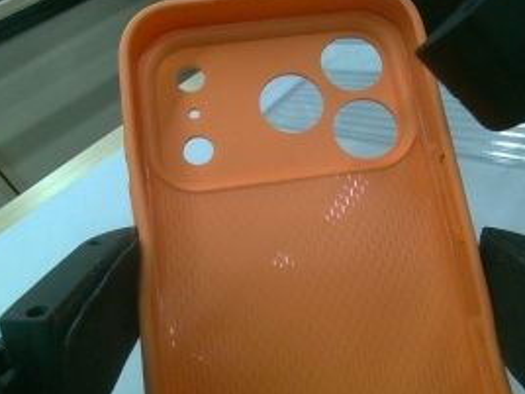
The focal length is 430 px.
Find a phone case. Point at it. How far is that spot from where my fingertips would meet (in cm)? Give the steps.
Where the fingertips would meet: at (306, 250), depth: about 11.2 cm
Phone case: at (322, 357), depth: about 8.3 cm
Ahead = object depth - fingertip depth = 8.3 - 11.2 = -2.9 cm
Right of the fingertips: about 0.0 cm
Down from the fingertips: about 1.9 cm
Total distance = sqrt(ahead^2 + right^2 + down^2) = sqrt((-2.9)^2 + 0.0^2 + 1.9^2) = 3.5 cm
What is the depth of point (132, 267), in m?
0.08
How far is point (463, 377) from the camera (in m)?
0.08
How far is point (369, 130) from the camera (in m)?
0.29
